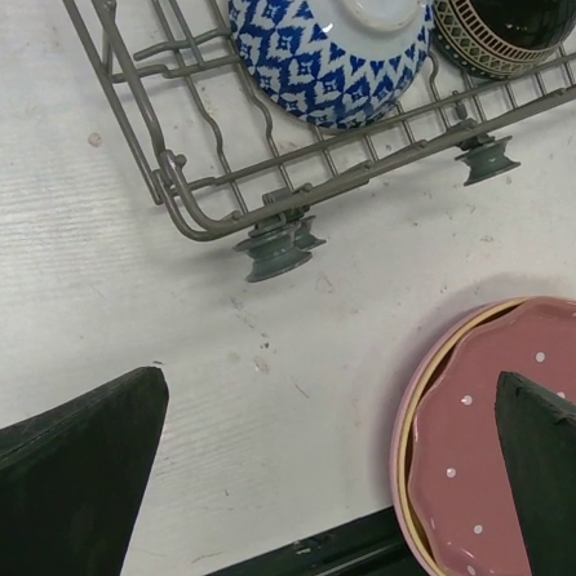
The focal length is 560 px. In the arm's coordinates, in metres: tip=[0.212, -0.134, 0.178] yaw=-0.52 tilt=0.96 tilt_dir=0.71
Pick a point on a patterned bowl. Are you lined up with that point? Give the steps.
Patterned bowl: pixel (333, 52)
Spot straight below the gripper: (206, 344)
Offset right in the picture ≈ 0.050 m
Offset up in the picture ≈ 0.145 m
Picture right, in the arm's axes = (cos(yaw), sin(yaw)) = (cos(-0.52), sin(-0.52)) = (0.868, -0.497)
Picture up, in the arm's axes = (-sin(yaw), cos(yaw)) = (0.497, 0.868)
Move = offset right * picture right + offset up * picture up = 0.050 * (0.868, -0.497) + 0.145 * (0.497, 0.868) = (0.115, 0.101) m
New position = tip + move = (0.212, -0.134) + (0.115, 0.101) = (0.327, -0.033) m
Distance to move = sqrt(0.115^2 + 0.101^2) = 0.153 m
Lined up (within 0.02 m)? 0.153 >= 0.02, so no
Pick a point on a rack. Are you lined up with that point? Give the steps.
Rack: pixel (178, 63)
Spot straight below the gripper: (206, 344)
Offset right in the picture ≈ -0.016 m
Offset up in the picture ≈ 0.149 m
Picture right, in the arm's axes = (cos(yaw), sin(yaw)) = (cos(-0.52), sin(-0.52)) = (0.868, -0.497)
Picture up, in the arm's axes = (-sin(yaw), cos(yaw)) = (0.497, 0.868)
Move = offset right * picture right + offset up * picture up = -0.016 * (0.868, -0.497) + 0.149 * (0.497, 0.868) = (0.060, 0.137) m
New position = tip + move = (0.212, -0.134) + (0.060, 0.137) = (0.272, 0.003) m
Distance to move = sqrt(0.060^2 + 0.137^2) = 0.150 m
Lined up (within 0.02 m)? 0.150 >= 0.02, so no
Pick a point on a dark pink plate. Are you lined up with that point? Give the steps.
Dark pink plate: pixel (570, 342)
Spot straight below the gripper: (206, 344)
Offset right in the picture ≈ 0.222 m
Offset up in the picture ≈ -0.001 m
Picture right, in the arm's axes = (cos(yaw), sin(yaw)) = (cos(-0.52), sin(-0.52)) = (0.868, -0.497)
Picture up, in the arm's axes = (-sin(yaw), cos(yaw)) = (0.497, 0.868)
Move = offset right * picture right + offset up * picture up = 0.222 * (0.868, -0.497) + (-0.001) * (0.497, 0.868) = (0.192, -0.111) m
New position = tip + move = (0.212, -0.134) + (0.192, -0.111) = (0.404, -0.245) m
Distance to move = sqrt(0.192^2 + (-0.111)^2) = 0.222 m
Lined up (within 0.02 m)? 0.222 >= 0.02, so no
